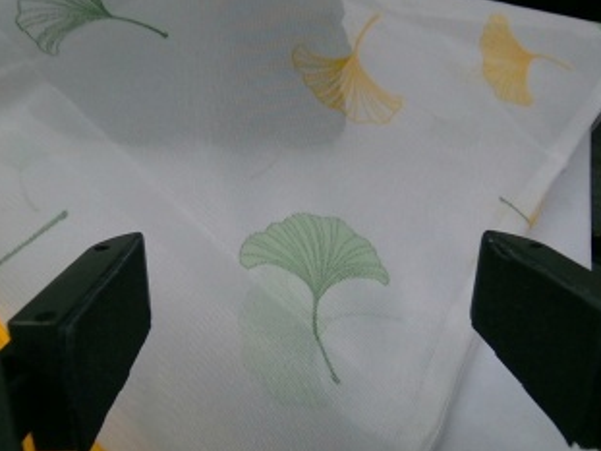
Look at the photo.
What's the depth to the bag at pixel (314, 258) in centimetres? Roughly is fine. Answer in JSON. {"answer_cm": 18}
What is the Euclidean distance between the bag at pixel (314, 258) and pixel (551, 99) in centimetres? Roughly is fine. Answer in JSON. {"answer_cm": 24}
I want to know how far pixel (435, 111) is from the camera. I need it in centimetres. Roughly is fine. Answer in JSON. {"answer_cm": 29}
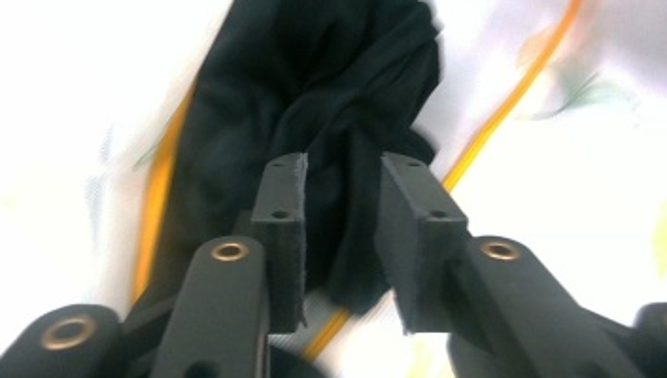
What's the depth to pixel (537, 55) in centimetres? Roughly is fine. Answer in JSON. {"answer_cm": 23}
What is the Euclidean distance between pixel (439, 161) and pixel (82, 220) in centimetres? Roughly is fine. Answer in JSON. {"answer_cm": 17}
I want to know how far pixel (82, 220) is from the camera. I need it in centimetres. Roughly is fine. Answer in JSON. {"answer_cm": 19}
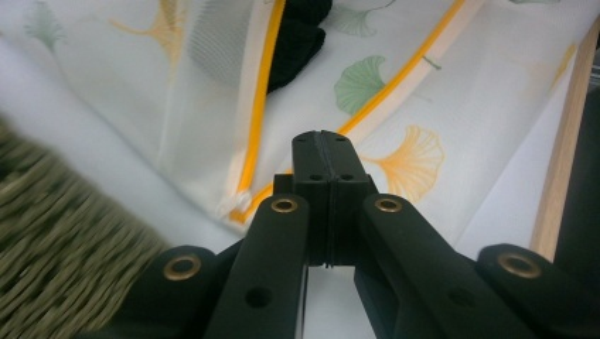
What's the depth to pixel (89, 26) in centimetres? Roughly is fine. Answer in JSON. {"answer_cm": 32}
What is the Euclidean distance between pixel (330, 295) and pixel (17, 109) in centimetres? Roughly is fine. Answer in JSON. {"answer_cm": 30}
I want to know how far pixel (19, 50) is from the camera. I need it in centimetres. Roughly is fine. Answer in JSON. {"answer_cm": 31}
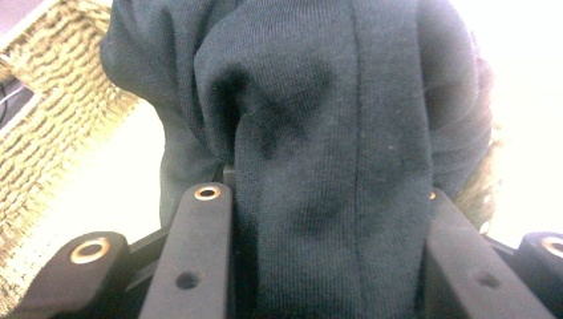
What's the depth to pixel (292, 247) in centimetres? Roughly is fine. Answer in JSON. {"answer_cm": 6}
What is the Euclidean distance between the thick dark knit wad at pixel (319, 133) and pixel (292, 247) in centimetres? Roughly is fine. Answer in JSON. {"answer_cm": 3}
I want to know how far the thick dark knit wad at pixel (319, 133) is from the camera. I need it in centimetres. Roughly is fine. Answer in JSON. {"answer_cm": 6}
